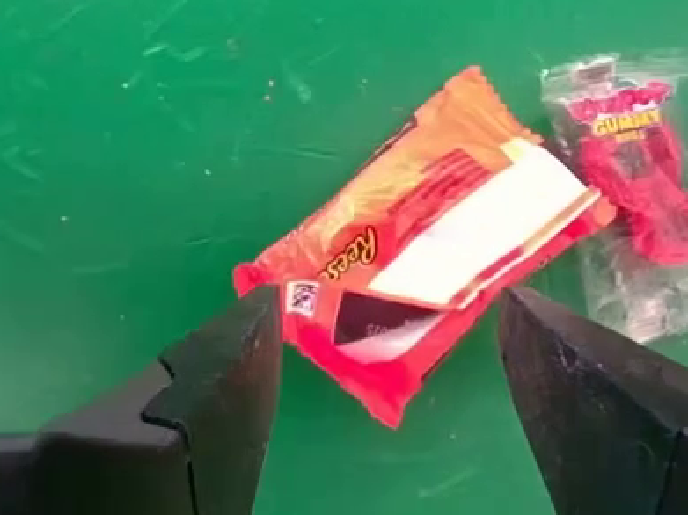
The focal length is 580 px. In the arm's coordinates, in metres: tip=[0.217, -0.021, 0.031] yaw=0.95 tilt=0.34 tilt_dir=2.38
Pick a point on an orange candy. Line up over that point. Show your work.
Orange candy: pixel (424, 241)
Spot straight below the gripper: (391, 297)
Error right in the image ~ 0.008 m
Error up in the image ~ 0.013 m
Image right, in the arm's axes = (cos(yaw), sin(yaw)) = (cos(0.95), sin(0.95)) = (0.582, 0.813)
Image up, in the arm's axes = (-sin(yaw), cos(yaw)) = (-0.813, 0.582)
Move = error right * image right + error up * image up = 0.008 * (0.582, 0.813) + 0.013 * (-0.813, 0.582) = (-0.006, 0.014) m
Goal = tip + move = (0.217, -0.021) + (-0.006, 0.014) = (0.211, -0.007) m
Length of the move = sqrt((-0.006)**2 + 0.014**2) = 0.015 m
Lined up already (within 0.02 m)? 0.015 < 0.02, so yes
